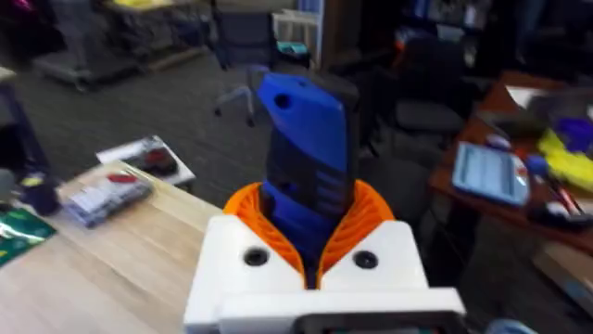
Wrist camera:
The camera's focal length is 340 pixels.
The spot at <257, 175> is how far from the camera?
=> ~2.30 m.
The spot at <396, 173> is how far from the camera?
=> ~1.69 m.
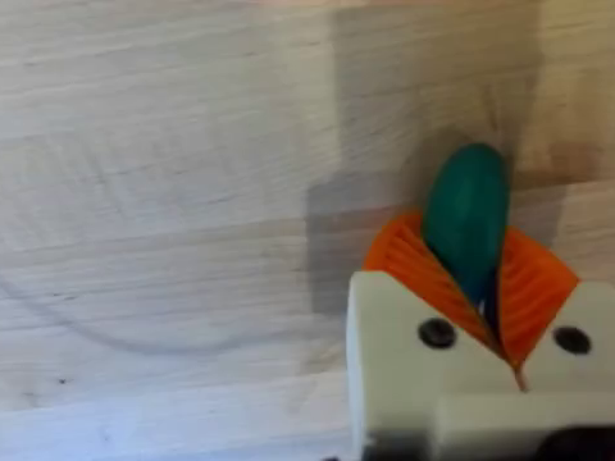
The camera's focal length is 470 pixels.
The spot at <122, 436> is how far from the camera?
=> ~0.22 m.
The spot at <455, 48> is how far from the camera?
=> ~0.14 m.
